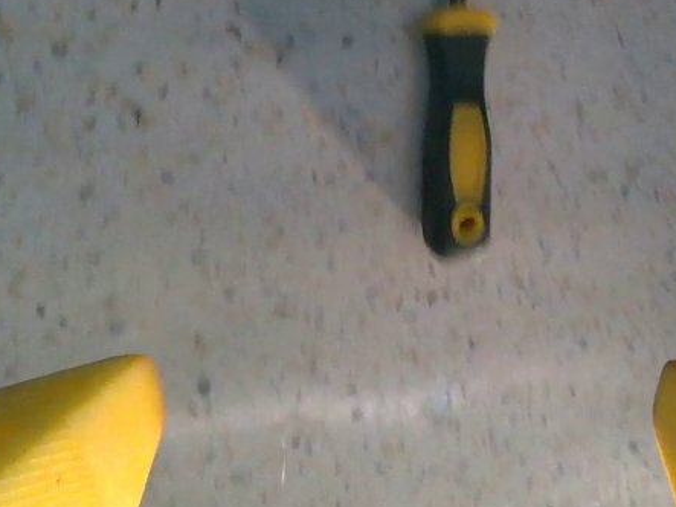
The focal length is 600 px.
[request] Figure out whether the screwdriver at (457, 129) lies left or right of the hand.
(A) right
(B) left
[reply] A
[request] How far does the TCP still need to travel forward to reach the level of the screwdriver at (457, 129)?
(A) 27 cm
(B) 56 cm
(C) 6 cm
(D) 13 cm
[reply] C
